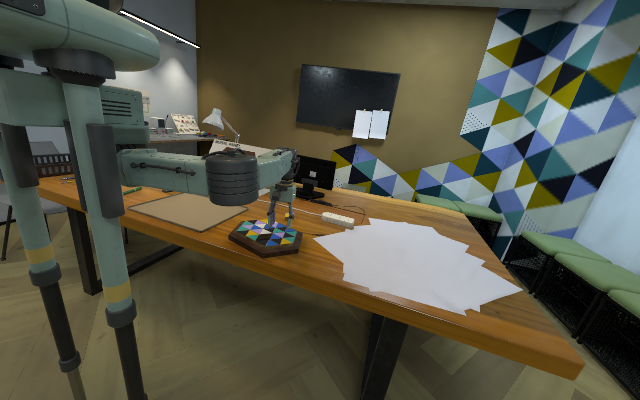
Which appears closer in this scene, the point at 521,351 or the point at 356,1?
the point at 521,351

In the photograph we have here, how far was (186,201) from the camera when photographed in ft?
3.727

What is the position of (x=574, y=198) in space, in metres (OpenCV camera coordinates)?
(2.507, -0.015, 2.300)

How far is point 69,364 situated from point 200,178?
791 mm

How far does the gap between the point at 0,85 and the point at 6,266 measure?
2154 mm

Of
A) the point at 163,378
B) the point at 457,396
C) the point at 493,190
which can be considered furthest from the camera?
the point at 493,190

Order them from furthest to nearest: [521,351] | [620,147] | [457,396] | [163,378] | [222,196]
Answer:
[620,147] → [457,396] → [163,378] → [521,351] → [222,196]

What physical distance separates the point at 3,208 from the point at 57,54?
288.1 cm

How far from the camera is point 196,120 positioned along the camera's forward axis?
3862 mm

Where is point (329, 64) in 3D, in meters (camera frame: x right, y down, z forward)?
(0.129, -1.841, 3.172)

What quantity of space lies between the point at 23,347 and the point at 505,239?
12.622 feet

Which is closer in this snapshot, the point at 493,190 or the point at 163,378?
the point at 163,378

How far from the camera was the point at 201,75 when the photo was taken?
3.659 meters

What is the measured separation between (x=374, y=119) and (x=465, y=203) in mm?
1650

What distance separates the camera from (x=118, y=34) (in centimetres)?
36.9

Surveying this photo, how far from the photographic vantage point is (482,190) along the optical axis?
3.135 metres

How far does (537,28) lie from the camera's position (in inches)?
101.35

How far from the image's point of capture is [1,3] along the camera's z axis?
262 mm

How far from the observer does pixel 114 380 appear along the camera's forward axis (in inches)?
40.80

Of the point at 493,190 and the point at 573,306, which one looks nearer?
the point at 573,306

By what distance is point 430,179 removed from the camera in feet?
10.687

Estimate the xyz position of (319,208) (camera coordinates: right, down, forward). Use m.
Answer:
(-0.003, 0.048, 1.318)

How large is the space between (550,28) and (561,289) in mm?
2750
